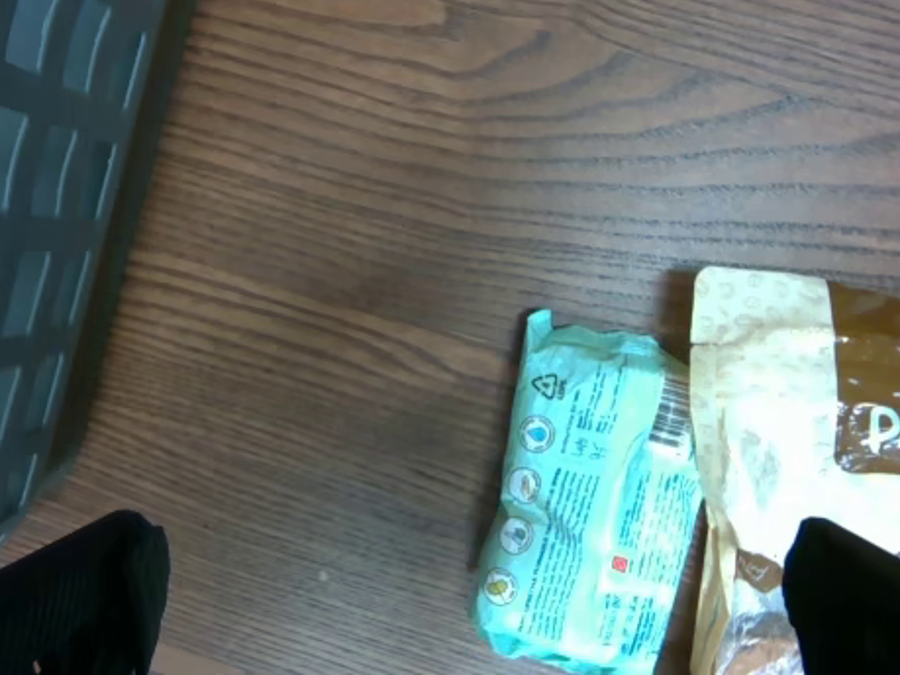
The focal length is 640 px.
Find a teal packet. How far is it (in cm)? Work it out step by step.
Position in the image: (589, 540)
Edges: (505, 480), (695, 517)
Apparent size = sqrt((695 - 505)**2 + (517 - 480)**2) = 194 px
True size ~ 7.0 cm
Depth = focal length * true size / apparent size = 640 * 7.0 / 194 = 23.1 cm
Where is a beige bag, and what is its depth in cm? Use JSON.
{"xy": [893, 411], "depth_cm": 19.8}
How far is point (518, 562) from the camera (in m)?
0.224
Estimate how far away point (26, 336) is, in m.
0.190
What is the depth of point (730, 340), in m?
0.209
